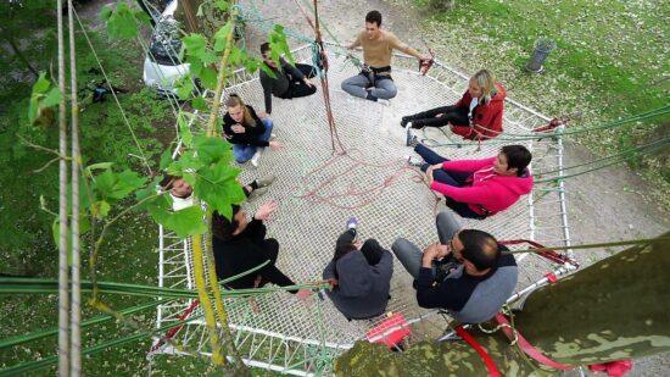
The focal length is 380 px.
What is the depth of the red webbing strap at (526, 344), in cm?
192.1
